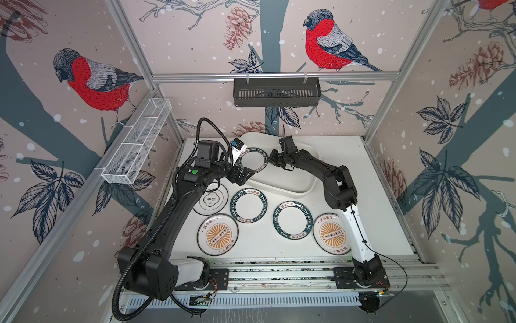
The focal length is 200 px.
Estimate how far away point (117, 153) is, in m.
0.70
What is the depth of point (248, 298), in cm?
71.7
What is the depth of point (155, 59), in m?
0.90
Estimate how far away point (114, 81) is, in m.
0.76
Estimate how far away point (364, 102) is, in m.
1.08
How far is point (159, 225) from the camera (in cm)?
43.4
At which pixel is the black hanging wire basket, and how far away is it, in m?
(258, 92), 1.080 m
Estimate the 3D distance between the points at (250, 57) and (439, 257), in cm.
115.9
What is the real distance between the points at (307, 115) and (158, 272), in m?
1.02
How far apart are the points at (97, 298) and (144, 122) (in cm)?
67.3
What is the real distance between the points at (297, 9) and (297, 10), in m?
0.004
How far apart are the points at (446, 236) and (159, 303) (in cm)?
107.8
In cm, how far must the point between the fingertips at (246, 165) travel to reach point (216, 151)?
18.9
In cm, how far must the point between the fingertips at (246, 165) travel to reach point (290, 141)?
24.3
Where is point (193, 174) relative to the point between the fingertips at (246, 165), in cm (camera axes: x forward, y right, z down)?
-23.5, -12.3, 1.0
